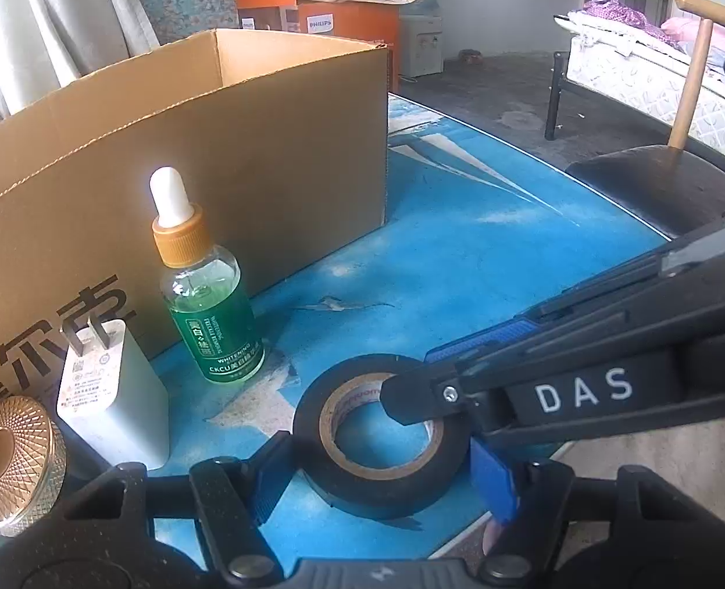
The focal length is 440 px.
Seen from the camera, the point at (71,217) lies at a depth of 143mm.
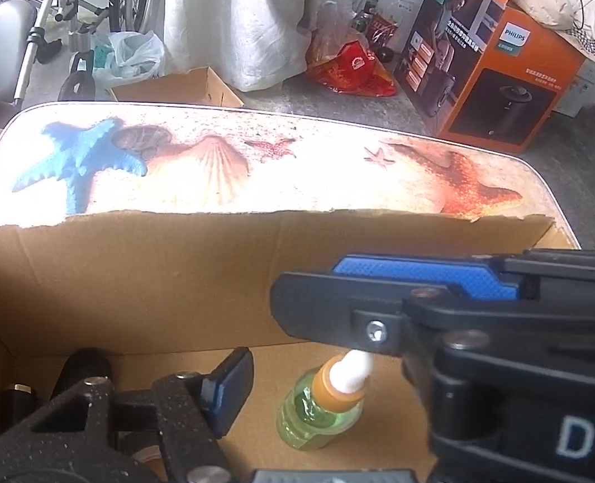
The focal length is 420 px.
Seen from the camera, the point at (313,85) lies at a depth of 1343mm.
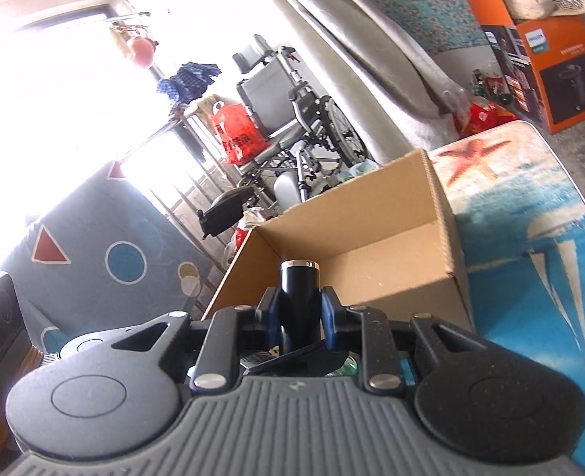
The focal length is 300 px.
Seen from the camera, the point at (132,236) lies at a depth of 1390mm.
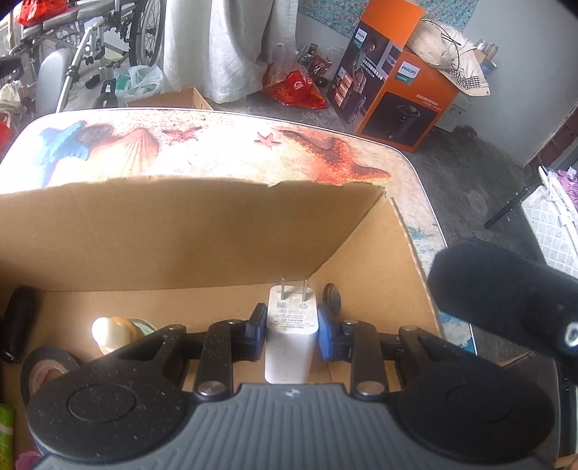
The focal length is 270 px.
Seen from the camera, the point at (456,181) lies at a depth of 1386mm.
